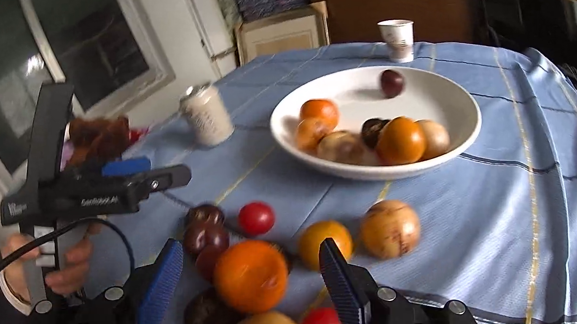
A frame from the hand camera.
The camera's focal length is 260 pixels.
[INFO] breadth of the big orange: 4.4 centimeters
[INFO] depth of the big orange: 13.9 centimeters
